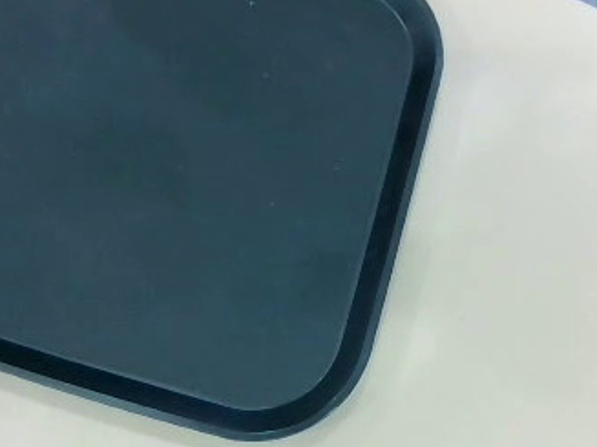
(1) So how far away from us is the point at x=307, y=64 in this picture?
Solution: ~350 millimetres
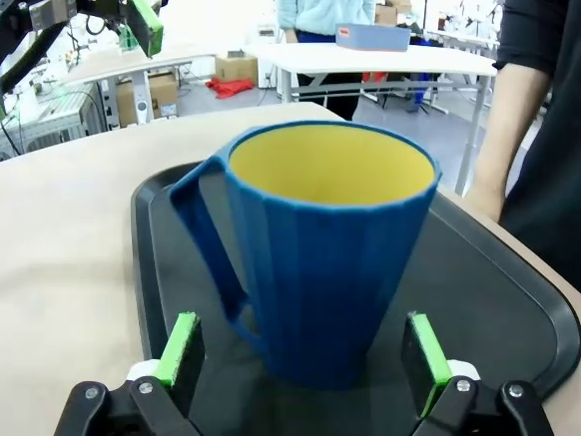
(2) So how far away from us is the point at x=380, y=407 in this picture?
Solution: ~162 millimetres
